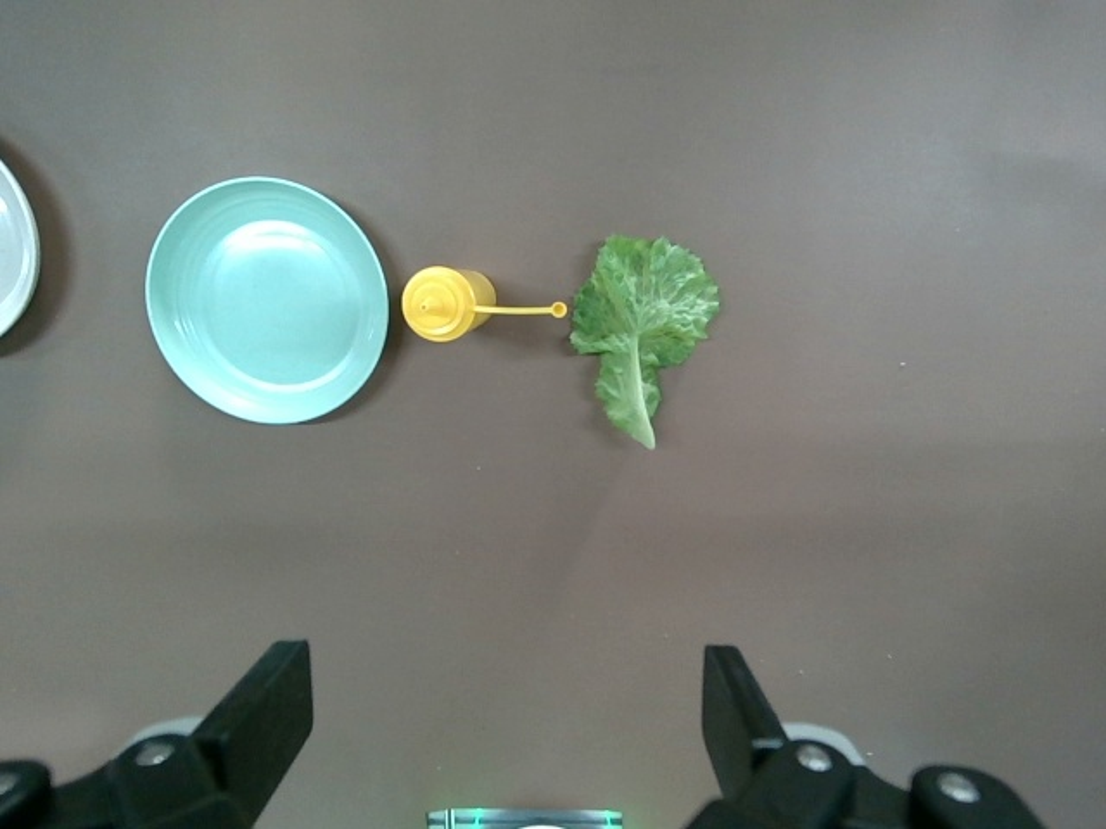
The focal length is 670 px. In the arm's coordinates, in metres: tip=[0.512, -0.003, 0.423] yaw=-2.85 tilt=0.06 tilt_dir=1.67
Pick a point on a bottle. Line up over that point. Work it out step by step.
Bottle: at (446, 306)
Spot straight below the gripper: (545, 400)
Offset right in the image: about -0.058 m
Offset up in the image: about 0.083 m
Image right, in the arm's axes = (cos(yaw), sin(yaw)) = (cos(-2.85), sin(-2.85)) = (-0.958, -0.287)
Image up, in the arm's axes = (-sin(yaw), cos(yaw)) = (0.287, -0.958)
Move = offset right * image right + offset up * image up = -0.058 * (-0.958, -0.287) + 0.083 * (0.287, -0.958) = (0.079, -0.063) m
Target = tip + move = (0.512, -0.003) + (0.079, -0.063) = (0.591, -0.066) m
Distance to move = sqrt(0.079^2 + (-0.063)^2) = 0.101 m
Already lined up (within 0.02 m)? 0.101 >= 0.02, so no
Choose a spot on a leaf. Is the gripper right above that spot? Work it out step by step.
Leaf: at (640, 327)
Spot straight below the gripper: (545, 400)
Offset right in the image: about 0.078 m
Offset up in the image: about 0.063 m
Image right, in the arm's axes = (cos(yaw), sin(yaw)) = (cos(-2.85), sin(-2.85)) = (-0.958, -0.287)
Image up, in the arm's axes = (-sin(yaw), cos(yaw)) = (0.287, -0.958)
Move = offset right * image right + offset up * image up = 0.078 * (-0.958, -0.287) + 0.063 * (0.287, -0.958) = (-0.057, -0.083) m
Target = tip + move = (0.512, -0.003) + (-0.057, -0.083) = (0.455, -0.086) m
Distance to move = sqrt((-0.057)^2 + (-0.083)^2) = 0.101 m
Lined up (within 0.02 m)? 0.101 >= 0.02, so no
